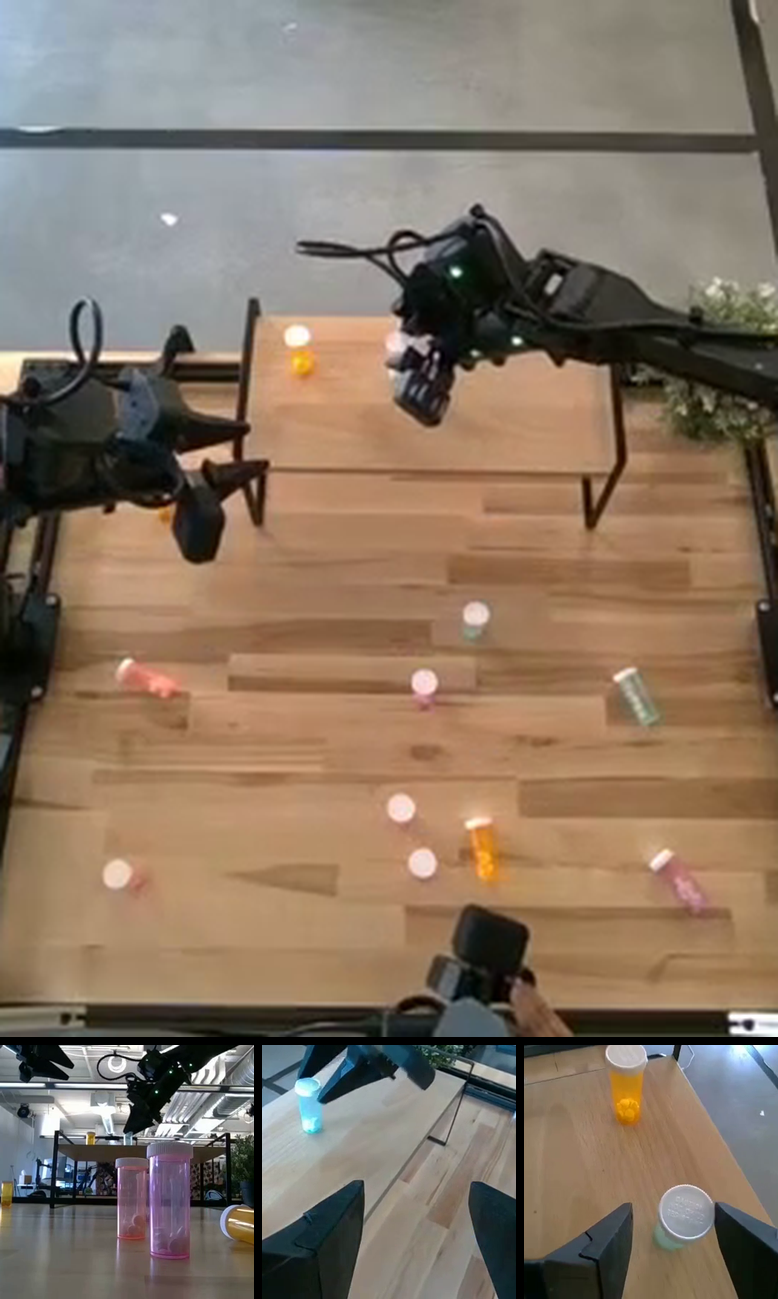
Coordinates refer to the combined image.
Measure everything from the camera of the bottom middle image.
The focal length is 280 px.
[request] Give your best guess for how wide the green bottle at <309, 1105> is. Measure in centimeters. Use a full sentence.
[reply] Edge to edge, the green bottle at <309, 1105> spans 2.4 cm.
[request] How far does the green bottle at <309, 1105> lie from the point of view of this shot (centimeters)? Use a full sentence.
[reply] Relative to the camera, the green bottle at <309, 1105> sits at a depth of 30.9 cm.
